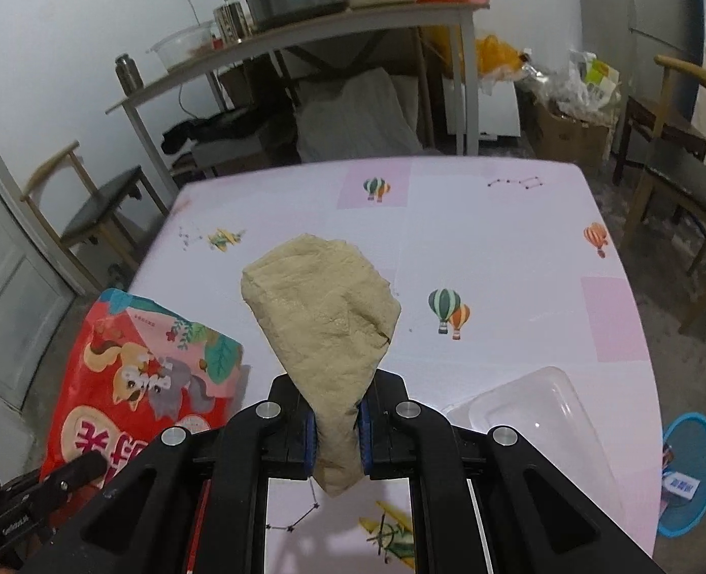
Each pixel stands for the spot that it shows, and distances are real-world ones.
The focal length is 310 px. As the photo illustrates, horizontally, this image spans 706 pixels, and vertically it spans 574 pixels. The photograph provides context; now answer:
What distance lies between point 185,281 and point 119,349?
215 mm

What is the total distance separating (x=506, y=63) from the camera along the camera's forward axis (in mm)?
1143

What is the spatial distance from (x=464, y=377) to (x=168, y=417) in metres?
0.225

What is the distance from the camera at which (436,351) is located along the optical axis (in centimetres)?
24.7

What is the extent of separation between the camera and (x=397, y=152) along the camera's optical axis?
1241 millimetres

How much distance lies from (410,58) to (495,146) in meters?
0.612

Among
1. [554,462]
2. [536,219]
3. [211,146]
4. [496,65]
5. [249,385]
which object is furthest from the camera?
[496,65]

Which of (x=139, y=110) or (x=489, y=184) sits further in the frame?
(x=139, y=110)

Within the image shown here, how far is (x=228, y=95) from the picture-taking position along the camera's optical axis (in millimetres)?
1364

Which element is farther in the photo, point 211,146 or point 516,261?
point 211,146

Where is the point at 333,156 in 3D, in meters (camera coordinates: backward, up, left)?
(-1.145, 0.511, 0.075)

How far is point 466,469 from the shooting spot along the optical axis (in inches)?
2.55

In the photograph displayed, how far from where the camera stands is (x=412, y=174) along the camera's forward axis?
415 millimetres

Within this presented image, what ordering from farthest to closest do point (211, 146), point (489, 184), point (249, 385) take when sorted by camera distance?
point (211, 146), point (489, 184), point (249, 385)

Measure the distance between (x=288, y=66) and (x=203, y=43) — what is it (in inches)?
33.69

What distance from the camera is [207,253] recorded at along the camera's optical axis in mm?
403

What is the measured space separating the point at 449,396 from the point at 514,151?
4.788ft

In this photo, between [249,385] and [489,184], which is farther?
[489,184]

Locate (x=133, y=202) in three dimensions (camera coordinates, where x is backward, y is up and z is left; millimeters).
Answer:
(-1300, 437, 1150)

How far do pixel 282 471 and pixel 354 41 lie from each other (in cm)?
174.7

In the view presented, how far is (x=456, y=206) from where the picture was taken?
353 millimetres

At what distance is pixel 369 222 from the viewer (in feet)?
1.208

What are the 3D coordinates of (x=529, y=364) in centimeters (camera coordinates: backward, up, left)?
(-21.9, -6.3, -14.3)
